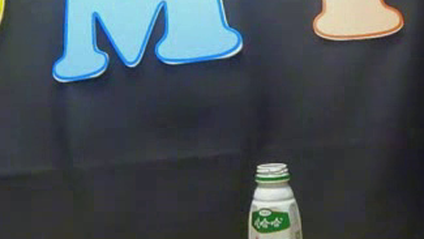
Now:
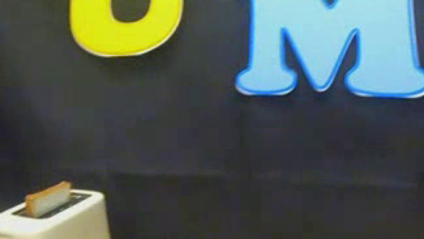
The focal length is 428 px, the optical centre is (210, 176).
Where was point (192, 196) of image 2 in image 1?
[18, 193]
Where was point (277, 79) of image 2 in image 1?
[90, 61]
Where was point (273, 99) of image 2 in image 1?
[88, 84]
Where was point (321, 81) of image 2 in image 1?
[132, 57]
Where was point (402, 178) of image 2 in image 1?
[229, 146]
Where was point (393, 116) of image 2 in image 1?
[209, 82]
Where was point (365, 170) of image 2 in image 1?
[187, 142]
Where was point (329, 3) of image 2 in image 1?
out of view
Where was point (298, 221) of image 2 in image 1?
[125, 207]
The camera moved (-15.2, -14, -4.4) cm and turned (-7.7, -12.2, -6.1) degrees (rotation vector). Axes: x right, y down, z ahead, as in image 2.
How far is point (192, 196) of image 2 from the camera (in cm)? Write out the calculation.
Same point in image 1: (18, 193)
Lens distortion: too large to triangulate
Depth by eye ≈ 82.8 cm
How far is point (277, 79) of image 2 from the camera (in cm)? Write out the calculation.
Same point in image 1: (90, 61)
Lens distortion: too large to triangulate
Depth by eye ≈ 73.4 cm
